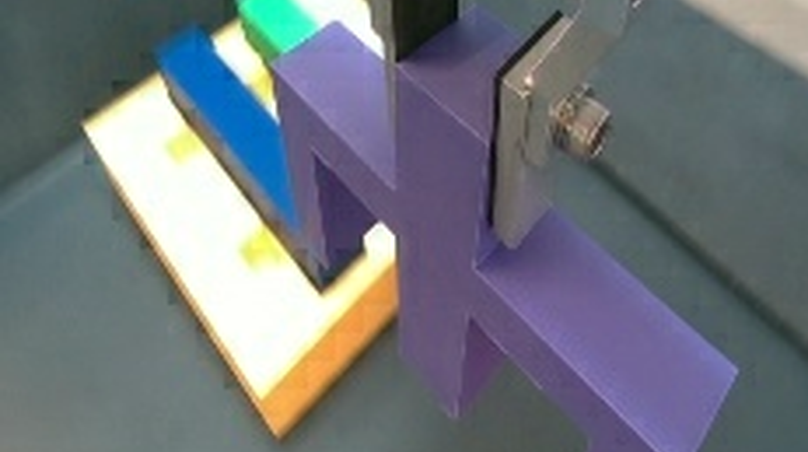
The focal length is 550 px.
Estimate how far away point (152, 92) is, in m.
0.430
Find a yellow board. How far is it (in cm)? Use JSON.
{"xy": [288, 341], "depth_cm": 33.5}
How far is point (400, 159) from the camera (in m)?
0.156
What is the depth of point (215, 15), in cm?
52.3
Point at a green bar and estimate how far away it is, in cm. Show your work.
Location: (271, 19)
Edges: (245, 37), (291, 0)
Apparent span = √((291 − 245)² + (37 − 0)²) = 59 px
Real span ≈ 4.5 cm
Distance from the camera = focal length × real span / apparent span = 550 × 4.5 / 59 = 41.9 cm
